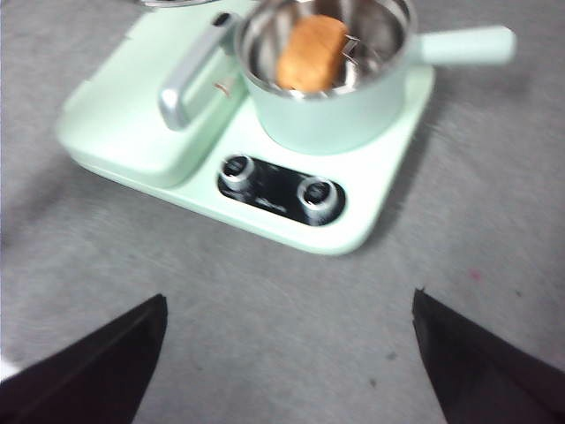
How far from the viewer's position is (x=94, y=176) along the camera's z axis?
50.0 centimetres

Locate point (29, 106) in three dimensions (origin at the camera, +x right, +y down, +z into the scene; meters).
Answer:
(-0.381, -0.153, 0.584)

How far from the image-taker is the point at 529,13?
0.51m

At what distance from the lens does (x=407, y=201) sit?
411 millimetres

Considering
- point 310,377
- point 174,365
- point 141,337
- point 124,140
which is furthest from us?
point 124,140

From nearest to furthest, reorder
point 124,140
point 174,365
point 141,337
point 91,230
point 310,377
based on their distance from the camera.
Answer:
point 141,337 < point 310,377 < point 174,365 < point 124,140 < point 91,230

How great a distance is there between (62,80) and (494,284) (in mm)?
634

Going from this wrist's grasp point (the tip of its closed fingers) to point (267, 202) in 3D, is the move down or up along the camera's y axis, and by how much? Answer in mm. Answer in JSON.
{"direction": "up", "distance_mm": 37}

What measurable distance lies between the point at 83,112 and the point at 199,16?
173 mm

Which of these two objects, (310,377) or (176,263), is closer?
(310,377)

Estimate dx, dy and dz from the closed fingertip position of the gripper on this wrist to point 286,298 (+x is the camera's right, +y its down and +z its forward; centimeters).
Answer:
(-0.4, 5.5, 26.1)

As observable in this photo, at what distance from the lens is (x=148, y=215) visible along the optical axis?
1.501ft

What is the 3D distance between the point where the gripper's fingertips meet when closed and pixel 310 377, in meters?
0.25

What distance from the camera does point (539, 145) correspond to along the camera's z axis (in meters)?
0.42

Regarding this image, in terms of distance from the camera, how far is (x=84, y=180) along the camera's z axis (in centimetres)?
49.9

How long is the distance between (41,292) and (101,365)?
417 millimetres

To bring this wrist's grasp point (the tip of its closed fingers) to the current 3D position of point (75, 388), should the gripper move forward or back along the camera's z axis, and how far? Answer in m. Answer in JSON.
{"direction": "back", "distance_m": 0.045}

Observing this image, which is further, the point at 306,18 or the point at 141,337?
the point at 306,18

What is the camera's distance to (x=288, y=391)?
0.34m

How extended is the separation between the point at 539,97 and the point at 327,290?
321 mm

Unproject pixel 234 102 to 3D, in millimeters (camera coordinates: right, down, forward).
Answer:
(-60, -116, 430)

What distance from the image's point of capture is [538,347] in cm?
32.9

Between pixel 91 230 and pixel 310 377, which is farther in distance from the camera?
pixel 91 230

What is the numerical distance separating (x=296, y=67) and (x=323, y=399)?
283mm

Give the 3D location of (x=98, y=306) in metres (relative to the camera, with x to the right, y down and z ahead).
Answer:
(-0.197, 0.099, 0.413)

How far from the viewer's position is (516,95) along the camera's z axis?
451 millimetres

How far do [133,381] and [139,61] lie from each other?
1.415 feet
